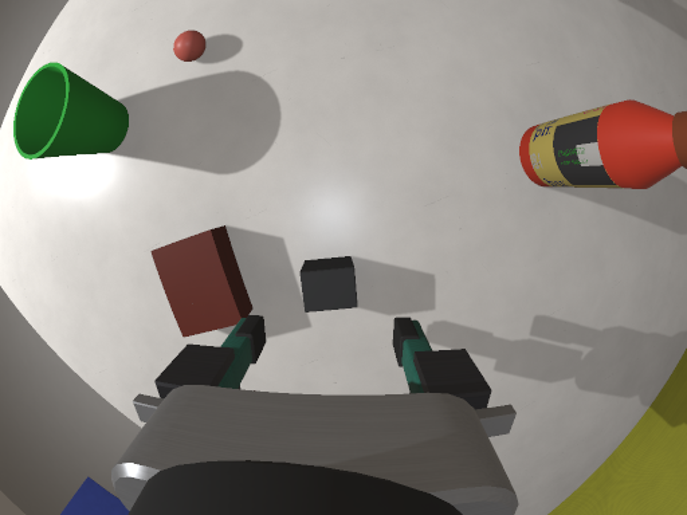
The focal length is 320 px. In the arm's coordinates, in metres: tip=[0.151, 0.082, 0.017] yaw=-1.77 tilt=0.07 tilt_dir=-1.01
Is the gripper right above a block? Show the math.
Block: pixel (329, 284)
Where the gripper would land: (329, 308)
Gap right in the image ≈ 0.001 m
Gap up in the image ≈ 0.015 m
Image right, in the arm's axes = (cos(yaw), sin(yaw)) = (cos(-1.77), sin(-1.77)) = (-0.198, -0.980)
Image up, in the arm's axes = (-sin(yaw), cos(yaw)) = (0.980, -0.198)
Move = gap right × image right + gap up × image up = 0.001 × (-0.198, -0.980) + 0.015 × (0.980, -0.198) = (0.015, -0.004) m
New position = tip + move = (0.151, 0.082) + (0.015, -0.004) = (0.166, 0.078) m
Distance to move = √(0.015² + (-0.004)²) = 0.016 m
Lined up (within 0.02 m)? 0.016 < 0.02, so yes
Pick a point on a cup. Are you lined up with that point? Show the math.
Cup: pixel (79, 120)
Where the gripper would land: (329, 308)
Gap right in the image ≈ -0.163 m
Gap up in the image ≈ 0.130 m
Image right, in the arm's axes = (cos(yaw), sin(yaw)) = (cos(-1.77), sin(-1.77)) = (-0.198, -0.980)
Image up, in the arm's axes = (-sin(yaw), cos(yaw)) = (0.980, -0.198)
Move = gap right × image right + gap up × image up = -0.163 × (-0.198, -0.980) + 0.130 × (0.980, -0.198) = (0.160, 0.134) m
New position = tip + move = (0.151, 0.082) + (0.160, 0.134) = (0.311, 0.216) m
Distance to move = √(0.160² + 0.134²) = 0.209 m
Lined up (within 0.02 m)? 0.209 ≥ 0.02, so no
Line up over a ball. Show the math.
Ball: pixel (189, 46)
Where the gripper would land: (329, 308)
Gap right in the image ≈ -0.103 m
Gap up in the image ≈ 0.187 m
Image right, in the arm's axes = (cos(yaw), sin(yaw)) = (cos(-1.77), sin(-1.77)) = (-0.198, -0.980)
Image up, in the arm's axes = (-sin(yaw), cos(yaw)) = (0.980, -0.198)
Move = gap right × image right + gap up × image up = -0.103 × (-0.198, -0.980) + 0.187 × (0.980, -0.198) = (0.204, 0.064) m
New position = tip + move = (0.151, 0.082) + (0.204, 0.064) = (0.355, 0.146) m
Distance to move = √(0.204² + 0.064²) = 0.214 m
Lined up to begin with (within 0.02 m)? 0.214 ≥ 0.02, so no
